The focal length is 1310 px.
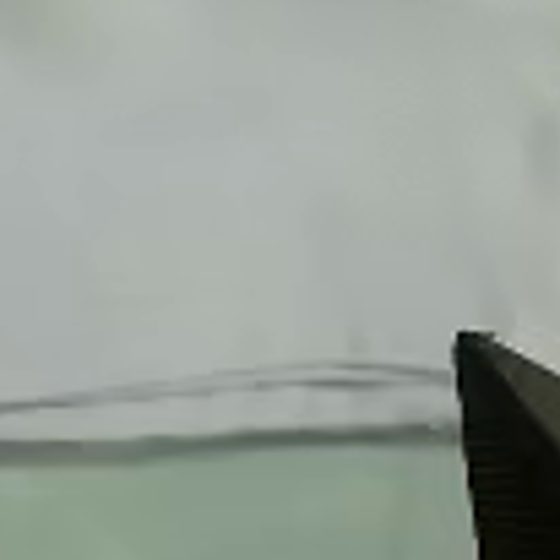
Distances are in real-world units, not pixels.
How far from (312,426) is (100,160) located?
3.61 inches

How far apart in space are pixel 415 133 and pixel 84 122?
0.089 meters

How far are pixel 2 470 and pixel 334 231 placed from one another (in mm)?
99

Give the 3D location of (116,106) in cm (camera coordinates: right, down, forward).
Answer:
(-3.7, -3.9, 29.3)

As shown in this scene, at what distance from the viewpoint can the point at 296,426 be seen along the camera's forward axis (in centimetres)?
33.5

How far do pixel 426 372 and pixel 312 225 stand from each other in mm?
55

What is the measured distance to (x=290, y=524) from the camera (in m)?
0.341

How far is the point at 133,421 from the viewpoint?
1.028ft

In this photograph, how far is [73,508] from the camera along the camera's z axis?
0.311 metres

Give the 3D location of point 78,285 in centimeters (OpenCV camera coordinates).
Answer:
(-4.6, 0.1, 29.9)

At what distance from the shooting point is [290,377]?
332 millimetres

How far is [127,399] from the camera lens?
31.2 centimetres

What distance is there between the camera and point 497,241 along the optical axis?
35.2cm

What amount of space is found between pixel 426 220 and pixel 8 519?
0.420 feet

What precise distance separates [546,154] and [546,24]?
3.5 cm

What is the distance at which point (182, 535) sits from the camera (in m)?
0.326

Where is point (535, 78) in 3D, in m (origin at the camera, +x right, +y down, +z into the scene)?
(0.067, -0.053, 0.345)

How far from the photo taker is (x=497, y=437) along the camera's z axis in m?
0.107
